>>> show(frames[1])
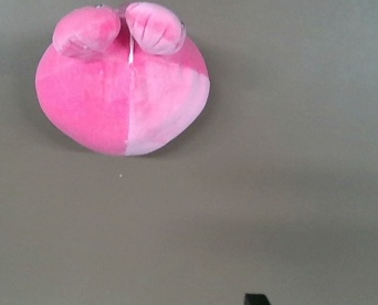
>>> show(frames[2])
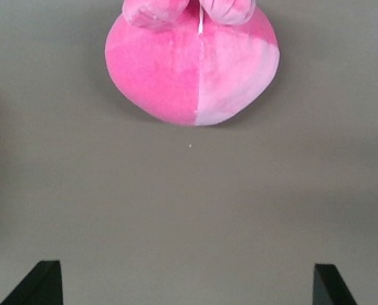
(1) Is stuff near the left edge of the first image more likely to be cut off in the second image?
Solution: no
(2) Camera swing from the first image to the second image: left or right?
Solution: left
